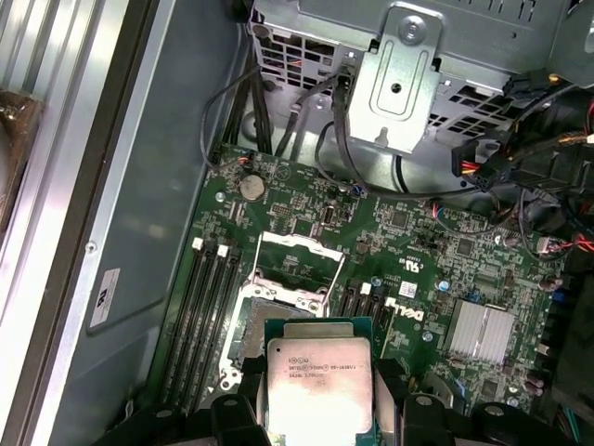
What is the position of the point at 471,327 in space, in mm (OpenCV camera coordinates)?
(139, 79, 291)

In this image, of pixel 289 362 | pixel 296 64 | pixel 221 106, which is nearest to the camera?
pixel 289 362

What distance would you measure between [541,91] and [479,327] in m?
0.18

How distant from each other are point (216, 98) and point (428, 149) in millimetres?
181

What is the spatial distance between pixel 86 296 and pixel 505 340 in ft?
0.97

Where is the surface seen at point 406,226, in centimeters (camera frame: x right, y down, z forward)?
(9.0, -0.2, 30.2)

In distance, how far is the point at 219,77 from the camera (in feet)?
0.90

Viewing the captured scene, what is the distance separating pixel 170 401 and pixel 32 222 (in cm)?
19.9

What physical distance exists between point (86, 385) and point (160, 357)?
96 millimetres

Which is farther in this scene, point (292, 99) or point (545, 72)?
point (292, 99)

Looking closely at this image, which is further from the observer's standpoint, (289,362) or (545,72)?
(545,72)

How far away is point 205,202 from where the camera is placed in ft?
0.99

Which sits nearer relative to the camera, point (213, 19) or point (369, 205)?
point (213, 19)

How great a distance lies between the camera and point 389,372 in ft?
0.45

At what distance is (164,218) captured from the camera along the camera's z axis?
24.5 centimetres

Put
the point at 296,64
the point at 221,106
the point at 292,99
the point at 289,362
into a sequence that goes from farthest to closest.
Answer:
the point at 292,99 > the point at 221,106 > the point at 296,64 > the point at 289,362

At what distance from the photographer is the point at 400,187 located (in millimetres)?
313

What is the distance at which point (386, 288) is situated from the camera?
0.977 feet

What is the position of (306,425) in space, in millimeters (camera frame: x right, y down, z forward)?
(4, 78, 145)

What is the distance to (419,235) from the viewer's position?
0.30 m

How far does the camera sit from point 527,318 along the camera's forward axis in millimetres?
300

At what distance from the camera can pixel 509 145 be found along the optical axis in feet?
0.73

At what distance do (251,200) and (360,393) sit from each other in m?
0.19
